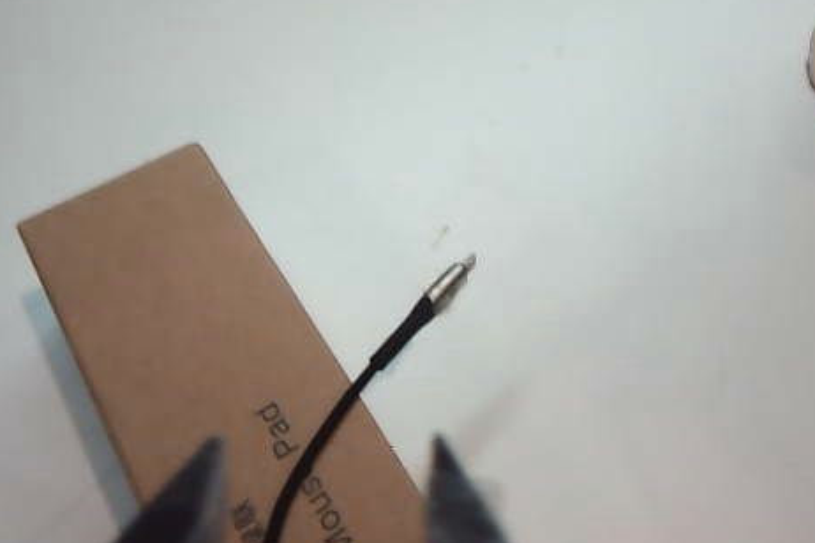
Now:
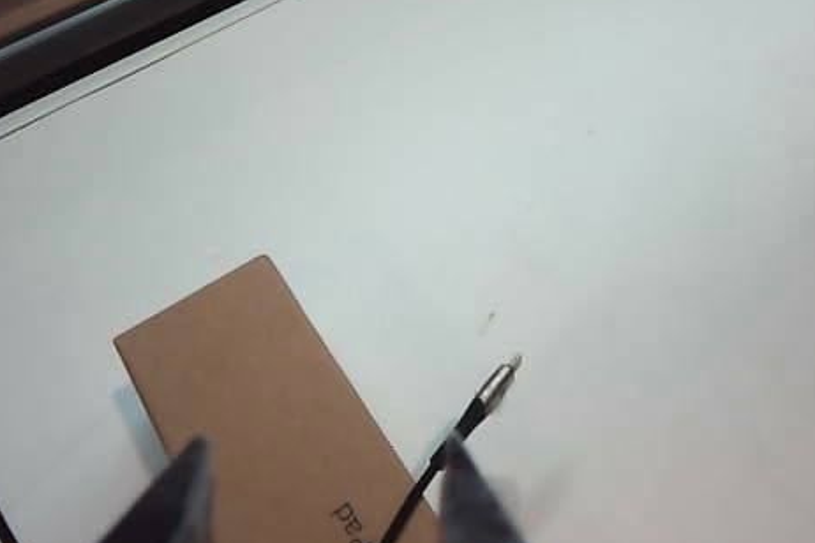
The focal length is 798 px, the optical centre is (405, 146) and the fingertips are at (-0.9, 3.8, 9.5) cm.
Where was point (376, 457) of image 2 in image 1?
[309, 354]
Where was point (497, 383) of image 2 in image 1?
[448, 282]
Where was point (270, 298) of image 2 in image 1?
[200, 187]
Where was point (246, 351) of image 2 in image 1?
[168, 241]
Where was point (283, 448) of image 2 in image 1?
[204, 344]
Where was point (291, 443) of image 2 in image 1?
[214, 339]
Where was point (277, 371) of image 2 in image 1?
[203, 262]
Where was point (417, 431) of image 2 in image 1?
[357, 331]
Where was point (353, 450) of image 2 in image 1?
[284, 347]
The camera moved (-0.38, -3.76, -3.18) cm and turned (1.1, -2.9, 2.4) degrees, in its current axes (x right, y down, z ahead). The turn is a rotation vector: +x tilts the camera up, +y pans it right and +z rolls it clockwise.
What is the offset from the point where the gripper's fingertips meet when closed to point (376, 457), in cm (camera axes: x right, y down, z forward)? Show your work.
In image 1: (309, 354)
Lens distortion: small
With the camera's turn undone = (309, 354) rotated by (-1.1, 2.9, -2.4) degrees = (358, 372)
Parallax in y = 372 − 457 = -85 px
Pixels from centre = 372 − 146 = 226 px
Depth = (focal length × move down − pixels from centre × move ahead) / parallax = (798 × (-3.76) − 226 × (-3.18)) / (-85) = (-3000.48 − (-718.68)) / (-85) = -2281.8 / (-85) = 26.8 cm
Right of the camera = (x − centre x) × depth / focal length = (376 − 405) × 26.8 / 798 = -1.0 cm
Down from the camera = (y − centre y) × depth / focal length = (457 − 146) × 26.8 / 798 = 10.4 cm
From the fingertips = (right, down, depth) − fingertips = (-1.0, 10.4, 26.8) − (-0.9, 3.8, 9.5) = (-0.1, 6.6, 17.3) cm
Is that point where the fingertips would close? no
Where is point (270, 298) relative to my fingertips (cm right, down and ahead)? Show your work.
In image 1: (200, 187)
Lens distortion: small
With the camera's turn undone = (200, 187) rotated by (-1.1, 2.9, -2.4) degrees = (244, 209)
Parallax in y = 209 − 298 = -89 px
Pixels from centre = 209 − 146 = 63 px
Depth = (focal length × move down − pixels from centre × move ahead) / parallax = (798 × (-3.76) − 63 × (-3.18)) / (-89) = (-3000.48 − (-200.34)) / (-89) = -2800.14 / (-89) = 31.5 cm
Right of the camera = (x − centre x) × depth / focal length = (270 − 405) × 31.5 / 798 = -5.3 cm
Down from the camera = (y − centre y) × depth / focal length = (298 − 146) × 31.5 / 798 = 6.0 cm
From the fingertips = (right, down, depth) − fingertips = (-5.3, 6.0, 31.5) − (-0.9, 3.8, 9.5) = (-4.4, 2.2, 22.0) cm
Is that point where the fingertips would close? no
